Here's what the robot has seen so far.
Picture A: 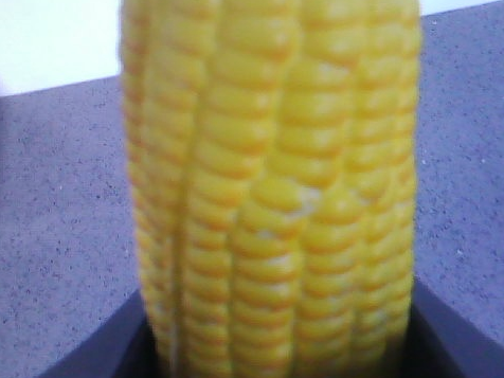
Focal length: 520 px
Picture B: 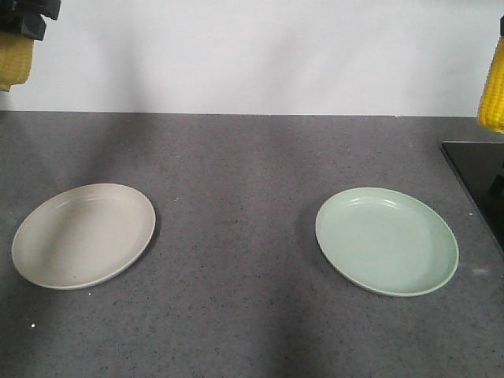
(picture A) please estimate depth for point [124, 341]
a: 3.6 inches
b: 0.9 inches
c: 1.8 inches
a

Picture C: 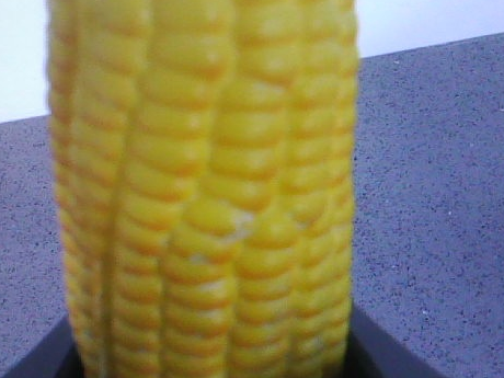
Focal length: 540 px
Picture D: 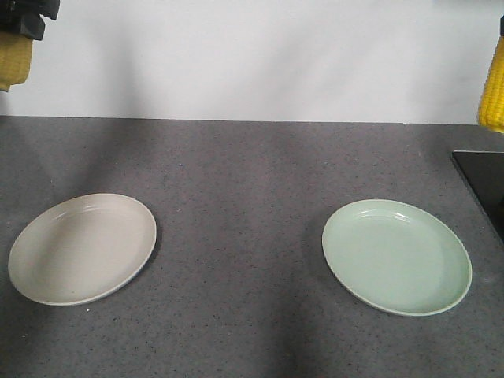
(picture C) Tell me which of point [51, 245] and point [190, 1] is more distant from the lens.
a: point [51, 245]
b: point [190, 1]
a

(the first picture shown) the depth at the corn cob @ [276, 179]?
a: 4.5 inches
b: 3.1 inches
b

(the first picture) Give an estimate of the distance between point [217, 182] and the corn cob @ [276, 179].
0.3 inches.

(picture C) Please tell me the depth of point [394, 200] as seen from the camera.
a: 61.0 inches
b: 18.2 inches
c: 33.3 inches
b

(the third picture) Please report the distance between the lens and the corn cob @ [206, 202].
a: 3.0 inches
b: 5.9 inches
a

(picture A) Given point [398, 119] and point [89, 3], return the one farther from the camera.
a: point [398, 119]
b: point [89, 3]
b

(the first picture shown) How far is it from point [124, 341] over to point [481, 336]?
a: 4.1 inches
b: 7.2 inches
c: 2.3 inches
c

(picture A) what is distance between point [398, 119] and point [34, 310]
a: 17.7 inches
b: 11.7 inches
a

